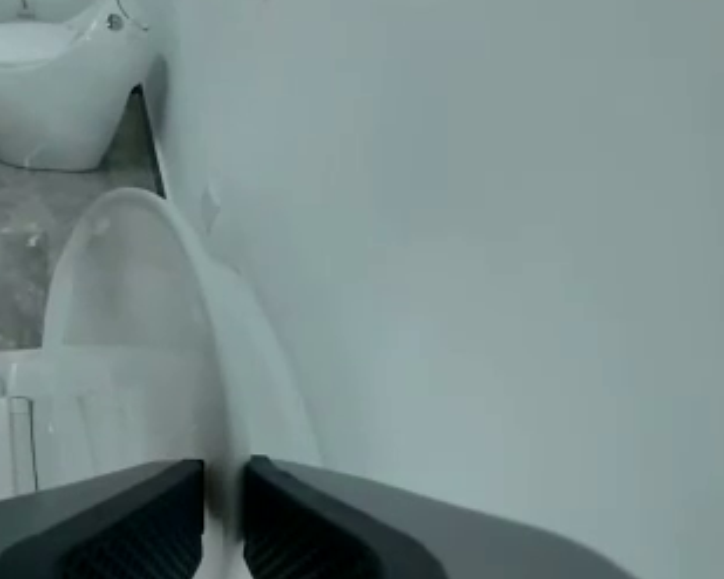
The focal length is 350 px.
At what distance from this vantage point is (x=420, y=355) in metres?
0.37

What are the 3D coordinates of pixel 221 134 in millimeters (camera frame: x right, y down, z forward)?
(-288, -347, 696)

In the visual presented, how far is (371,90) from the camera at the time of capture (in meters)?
0.39

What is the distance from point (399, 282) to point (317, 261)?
0.14 meters

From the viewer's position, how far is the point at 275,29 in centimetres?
51.5

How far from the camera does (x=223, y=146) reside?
0.69 m

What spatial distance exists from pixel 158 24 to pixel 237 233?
1233 mm

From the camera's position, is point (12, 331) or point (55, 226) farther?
point (55, 226)

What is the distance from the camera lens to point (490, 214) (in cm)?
30.9

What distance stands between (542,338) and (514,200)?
0.353ft

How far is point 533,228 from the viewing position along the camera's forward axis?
284mm

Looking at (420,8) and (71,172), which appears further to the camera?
(71,172)

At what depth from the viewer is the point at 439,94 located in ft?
1.08

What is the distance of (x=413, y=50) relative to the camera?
341 millimetres

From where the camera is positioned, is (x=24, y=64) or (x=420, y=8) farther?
(x=24, y=64)

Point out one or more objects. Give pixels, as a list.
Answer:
- toilet lid (155, 296)

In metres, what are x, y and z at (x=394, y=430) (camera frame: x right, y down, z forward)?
(0.041, 0.152, 0.390)

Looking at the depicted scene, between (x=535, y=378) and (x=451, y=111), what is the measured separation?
236mm
